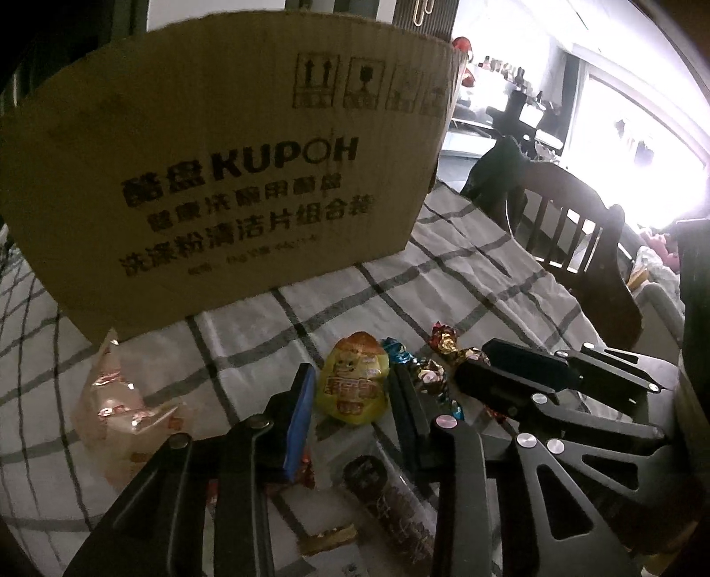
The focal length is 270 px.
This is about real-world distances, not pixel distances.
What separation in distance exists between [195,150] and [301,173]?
1.89 inches

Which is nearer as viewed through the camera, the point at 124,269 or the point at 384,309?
the point at 124,269

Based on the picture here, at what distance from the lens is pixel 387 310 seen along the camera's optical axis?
0.551 feet

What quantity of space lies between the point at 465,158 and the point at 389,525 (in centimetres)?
320.9

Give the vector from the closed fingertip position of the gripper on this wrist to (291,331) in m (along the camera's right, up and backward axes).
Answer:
(-0.033, 0.018, -0.018)

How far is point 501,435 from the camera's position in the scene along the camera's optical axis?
0.123 m

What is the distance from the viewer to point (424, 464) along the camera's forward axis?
0.208 feet

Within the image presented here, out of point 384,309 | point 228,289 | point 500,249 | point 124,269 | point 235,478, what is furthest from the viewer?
point 500,249

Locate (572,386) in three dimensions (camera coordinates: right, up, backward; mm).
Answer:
(112, -43, -100)

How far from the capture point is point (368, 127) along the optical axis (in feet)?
0.342

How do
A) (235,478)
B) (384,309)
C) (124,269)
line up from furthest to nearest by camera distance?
(384,309) > (124,269) > (235,478)

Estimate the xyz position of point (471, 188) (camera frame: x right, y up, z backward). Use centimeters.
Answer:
(19.4, 18.4, -38.5)

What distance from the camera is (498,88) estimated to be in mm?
2075

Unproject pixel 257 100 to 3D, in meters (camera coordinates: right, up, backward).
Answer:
(-0.034, 0.071, -0.073)

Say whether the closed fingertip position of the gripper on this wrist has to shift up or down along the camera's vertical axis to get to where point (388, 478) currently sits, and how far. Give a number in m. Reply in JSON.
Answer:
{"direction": "down", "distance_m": 0.042}

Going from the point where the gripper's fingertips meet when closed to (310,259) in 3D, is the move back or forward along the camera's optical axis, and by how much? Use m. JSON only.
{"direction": "forward", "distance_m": 0.028}

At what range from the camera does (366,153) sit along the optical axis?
0.380ft

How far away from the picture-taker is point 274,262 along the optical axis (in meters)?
0.145

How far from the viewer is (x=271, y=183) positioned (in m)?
0.106

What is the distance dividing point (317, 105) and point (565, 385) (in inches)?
6.78

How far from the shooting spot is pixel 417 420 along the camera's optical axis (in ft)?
0.259

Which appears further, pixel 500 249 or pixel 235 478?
pixel 500 249

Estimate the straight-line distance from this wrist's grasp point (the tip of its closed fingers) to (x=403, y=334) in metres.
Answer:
0.044

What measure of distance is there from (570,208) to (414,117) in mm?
443

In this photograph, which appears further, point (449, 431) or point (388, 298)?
point (388, 298)

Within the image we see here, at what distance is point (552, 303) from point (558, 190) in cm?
29.7

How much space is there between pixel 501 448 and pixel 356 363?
2.90 inches
